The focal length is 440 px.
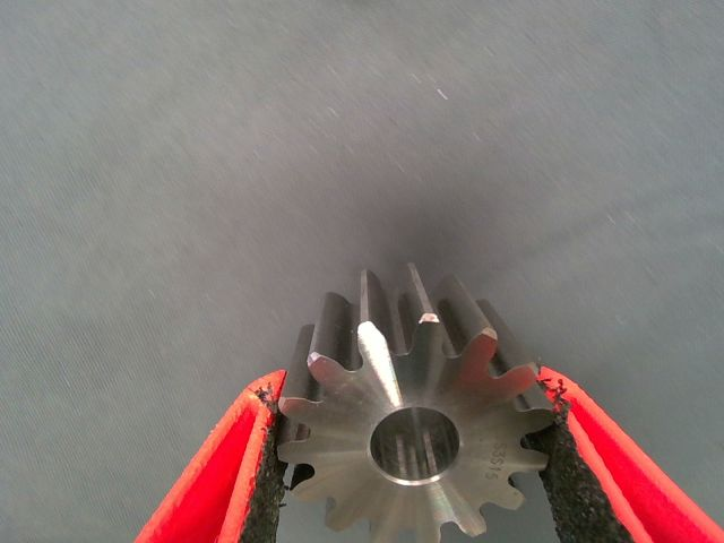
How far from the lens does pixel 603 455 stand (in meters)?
0.069

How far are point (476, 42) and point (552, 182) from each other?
4.6 cm

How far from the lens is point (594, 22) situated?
0.117 meters

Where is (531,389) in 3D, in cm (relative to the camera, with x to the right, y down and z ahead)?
(2.9, 2.2, 7.7)

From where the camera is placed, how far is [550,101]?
0.124m

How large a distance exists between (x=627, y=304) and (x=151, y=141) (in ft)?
0.522

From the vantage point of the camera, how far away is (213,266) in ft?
0.458

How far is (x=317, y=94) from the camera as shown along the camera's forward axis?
0.405 ft

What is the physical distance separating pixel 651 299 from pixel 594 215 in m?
0.036

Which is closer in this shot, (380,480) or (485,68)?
(380,480)

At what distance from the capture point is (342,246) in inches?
5.40

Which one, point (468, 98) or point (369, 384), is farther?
point (468, 98)

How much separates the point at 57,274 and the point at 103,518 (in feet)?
0.345

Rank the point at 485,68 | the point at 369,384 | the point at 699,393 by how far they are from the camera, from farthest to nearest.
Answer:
the point at 699,393, the point at 485,68, the point at 369,384

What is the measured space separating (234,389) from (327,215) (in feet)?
0.237

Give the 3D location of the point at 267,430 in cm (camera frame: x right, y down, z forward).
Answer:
(-1.7, 2.8, 7.3)

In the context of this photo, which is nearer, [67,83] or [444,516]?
[444,516]

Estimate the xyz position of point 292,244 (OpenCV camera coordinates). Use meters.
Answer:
(-0.024, -0.006, 0.137)

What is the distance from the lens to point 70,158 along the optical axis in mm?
130

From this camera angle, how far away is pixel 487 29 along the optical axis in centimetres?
11.8

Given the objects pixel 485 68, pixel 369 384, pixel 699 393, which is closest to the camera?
pixel 369 384

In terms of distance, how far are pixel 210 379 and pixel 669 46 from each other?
0.175 meters

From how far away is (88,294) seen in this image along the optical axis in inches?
5.65
